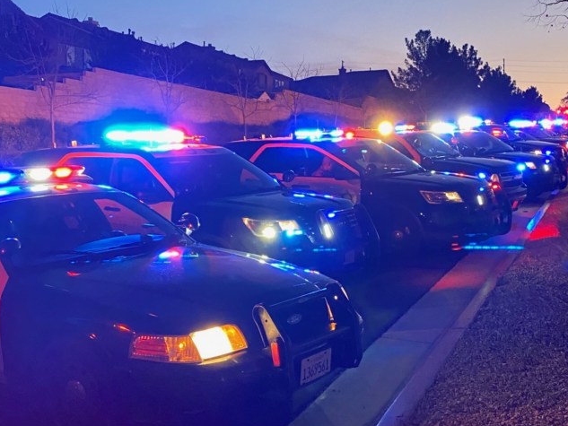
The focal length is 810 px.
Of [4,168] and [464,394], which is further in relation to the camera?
[4,168]

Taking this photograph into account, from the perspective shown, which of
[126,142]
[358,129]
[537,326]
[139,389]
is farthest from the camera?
[358,129]

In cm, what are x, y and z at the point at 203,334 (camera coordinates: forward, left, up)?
(442, 44, -66)

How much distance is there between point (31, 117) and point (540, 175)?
16746 millimetres

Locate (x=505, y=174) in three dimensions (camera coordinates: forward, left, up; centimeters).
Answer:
(1432, -398, 69)

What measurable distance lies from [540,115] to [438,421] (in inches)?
1989

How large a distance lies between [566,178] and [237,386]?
1816cm

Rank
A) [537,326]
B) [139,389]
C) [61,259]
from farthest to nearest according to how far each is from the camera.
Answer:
[537,326] > [61,259] > [139,389]

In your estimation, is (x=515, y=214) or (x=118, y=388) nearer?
(x=118, y=388)

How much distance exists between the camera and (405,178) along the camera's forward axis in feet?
36.5

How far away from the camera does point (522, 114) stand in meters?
60.9

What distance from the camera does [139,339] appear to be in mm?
4410

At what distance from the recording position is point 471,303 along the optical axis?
7928 millimetres

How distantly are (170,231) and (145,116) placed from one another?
91.0ft

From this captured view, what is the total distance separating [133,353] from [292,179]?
6490 millimetres

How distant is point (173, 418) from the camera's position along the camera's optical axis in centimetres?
437

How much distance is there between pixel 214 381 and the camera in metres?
4.30

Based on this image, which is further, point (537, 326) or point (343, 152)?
point (343, 152)

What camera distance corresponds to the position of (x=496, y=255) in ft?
35.4

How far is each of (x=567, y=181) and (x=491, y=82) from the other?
44841mm

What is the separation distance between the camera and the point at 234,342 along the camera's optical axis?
447 cm

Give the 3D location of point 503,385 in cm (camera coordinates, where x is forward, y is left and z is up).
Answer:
(519, -143, -112)

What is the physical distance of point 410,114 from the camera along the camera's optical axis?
57797 millimetres
